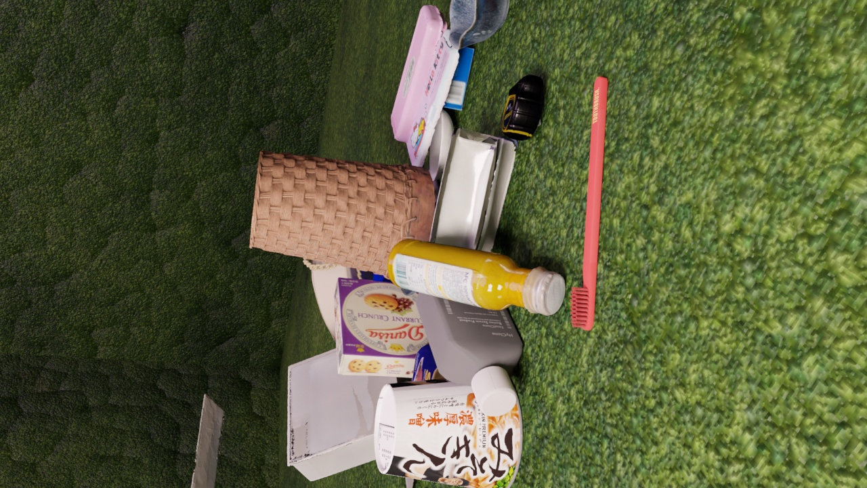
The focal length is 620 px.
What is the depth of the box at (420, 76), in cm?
89.8
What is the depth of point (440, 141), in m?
0.88
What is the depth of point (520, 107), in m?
0.62
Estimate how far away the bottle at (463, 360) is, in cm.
63.2
